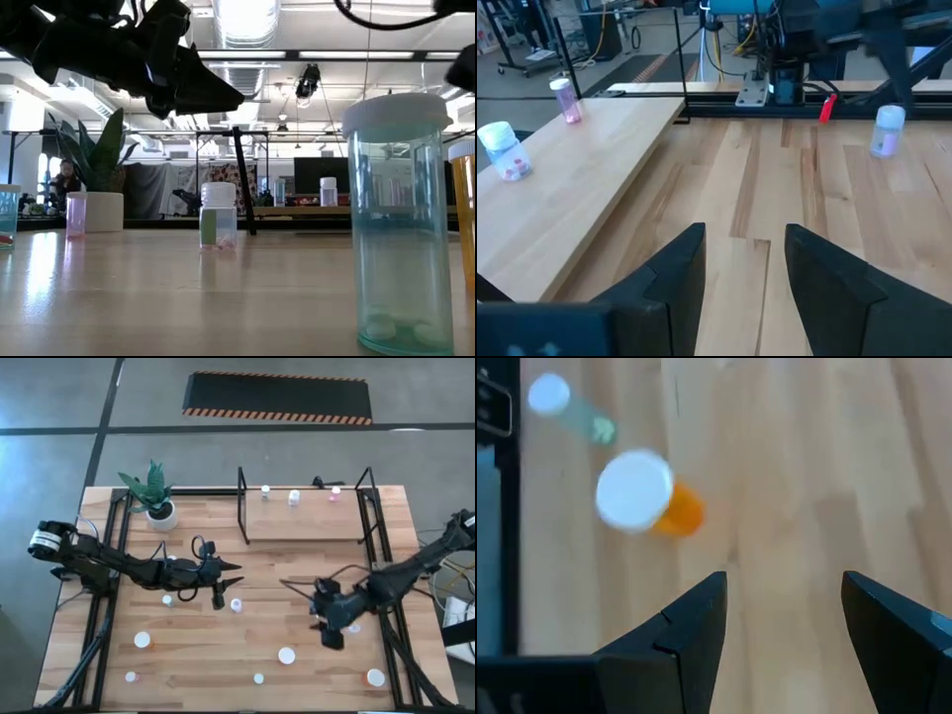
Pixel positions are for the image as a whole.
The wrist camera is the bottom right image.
Counting only the direction the gripper points, the orange bottle near (646,497) is ahead of the jaw tips by 8.1 cm.
To face the orange bottle near (646,497) head-on, the hand should translate 7.7 cm left and 1.3 cm up.
